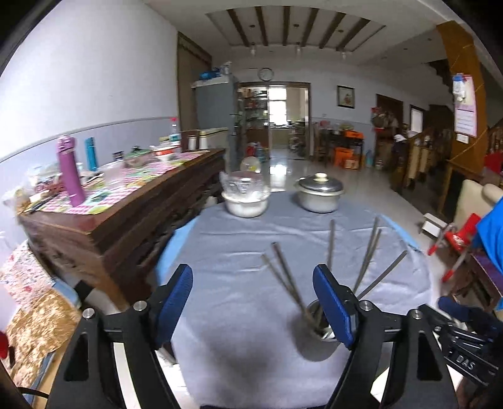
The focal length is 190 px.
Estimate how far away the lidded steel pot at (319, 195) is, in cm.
75.1
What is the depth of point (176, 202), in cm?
63.3
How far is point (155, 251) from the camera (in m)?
0.521
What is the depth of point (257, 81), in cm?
388.1
